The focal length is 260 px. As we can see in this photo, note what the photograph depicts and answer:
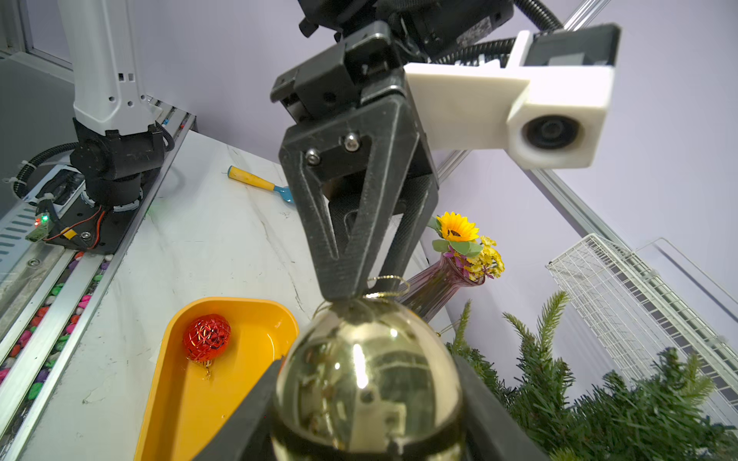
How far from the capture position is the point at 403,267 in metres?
0.118

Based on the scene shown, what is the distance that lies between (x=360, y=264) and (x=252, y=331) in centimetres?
39.0

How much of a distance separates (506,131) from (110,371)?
0.455m

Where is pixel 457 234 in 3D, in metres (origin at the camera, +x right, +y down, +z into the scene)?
(0.171, 0.015, 0.478)

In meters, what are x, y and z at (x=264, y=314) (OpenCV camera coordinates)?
(-0.155, 0.128, 0.400)

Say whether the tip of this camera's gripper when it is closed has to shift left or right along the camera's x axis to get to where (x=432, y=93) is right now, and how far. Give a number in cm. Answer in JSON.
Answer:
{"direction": "right", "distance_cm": 3.1}

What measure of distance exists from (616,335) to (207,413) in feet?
2.135

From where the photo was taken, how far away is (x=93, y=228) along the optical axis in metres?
0.375

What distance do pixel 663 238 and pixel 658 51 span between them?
34.8cm

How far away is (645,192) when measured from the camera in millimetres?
462

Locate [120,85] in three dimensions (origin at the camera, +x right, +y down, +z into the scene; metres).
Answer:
(-0.290, -0.154, 0.306)

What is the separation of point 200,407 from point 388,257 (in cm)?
35.7

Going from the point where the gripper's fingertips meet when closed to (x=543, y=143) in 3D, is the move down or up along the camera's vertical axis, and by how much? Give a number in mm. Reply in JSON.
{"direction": "up", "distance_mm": 82}

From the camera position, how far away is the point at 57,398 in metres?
0.270

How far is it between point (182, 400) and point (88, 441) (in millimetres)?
79

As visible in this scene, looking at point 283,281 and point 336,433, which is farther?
point 283,281

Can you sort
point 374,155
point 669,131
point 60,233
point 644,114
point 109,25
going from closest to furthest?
point 374,155 < point 109,25 < point 60,233 < point 669,131 < point 644,114

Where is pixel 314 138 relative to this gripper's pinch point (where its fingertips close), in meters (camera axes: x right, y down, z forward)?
(-0.024, -0.089, 0.026)

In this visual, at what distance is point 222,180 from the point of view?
577 millimetres

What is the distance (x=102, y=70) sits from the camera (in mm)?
292

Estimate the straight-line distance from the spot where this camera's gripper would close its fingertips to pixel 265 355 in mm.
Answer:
366

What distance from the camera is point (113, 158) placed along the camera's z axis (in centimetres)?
33.4

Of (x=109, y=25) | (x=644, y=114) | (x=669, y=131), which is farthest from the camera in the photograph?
(x=644, y=114)

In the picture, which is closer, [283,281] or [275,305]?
[275,305]

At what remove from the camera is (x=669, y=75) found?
0.476 m

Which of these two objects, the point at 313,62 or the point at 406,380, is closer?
the point at 406,380

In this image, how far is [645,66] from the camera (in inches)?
19.97
